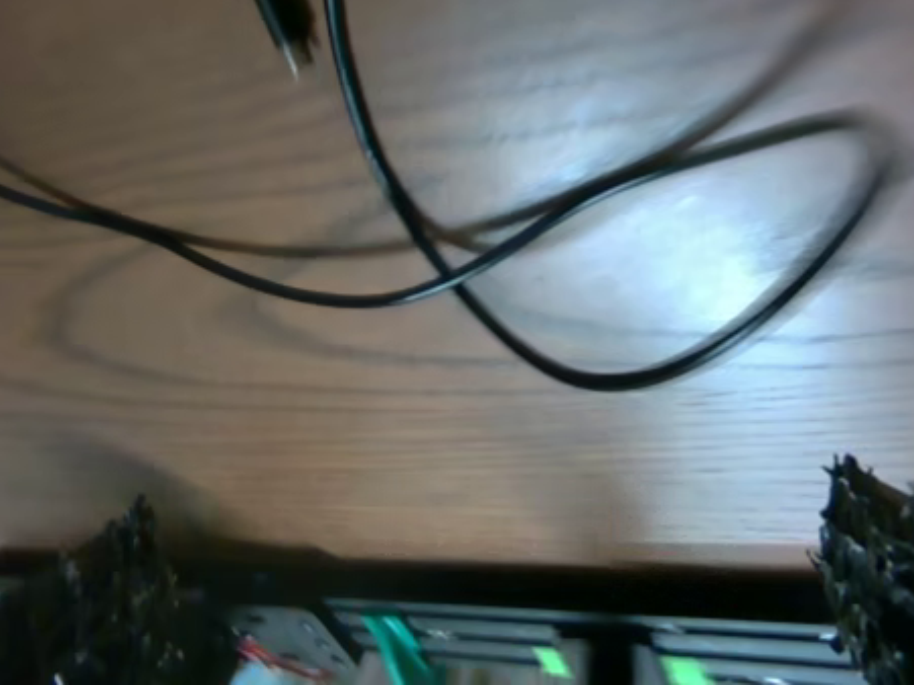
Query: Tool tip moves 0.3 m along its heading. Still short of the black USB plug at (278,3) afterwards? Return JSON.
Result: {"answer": false}
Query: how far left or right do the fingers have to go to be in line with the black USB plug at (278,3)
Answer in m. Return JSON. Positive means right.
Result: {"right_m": -0.052}
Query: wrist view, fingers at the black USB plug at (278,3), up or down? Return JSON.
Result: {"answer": "up"}
